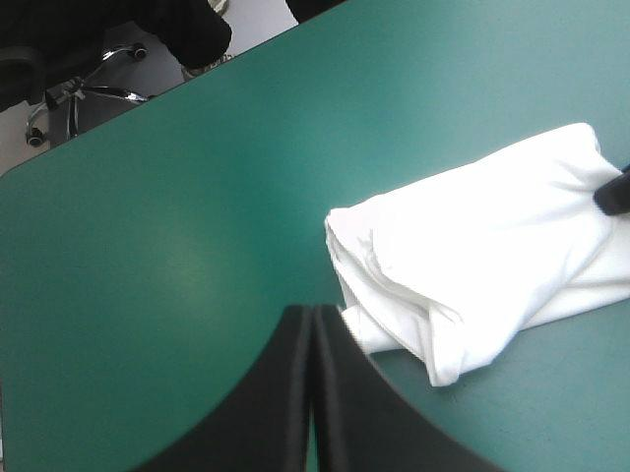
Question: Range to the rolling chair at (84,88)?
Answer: 69.4 in

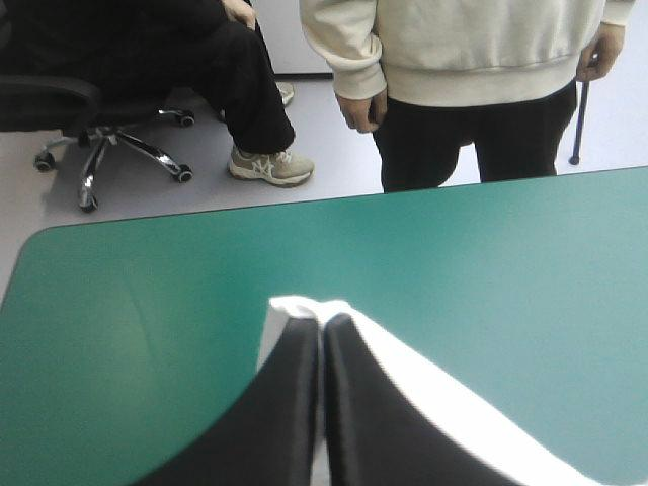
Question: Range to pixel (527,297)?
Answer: 19.8 in

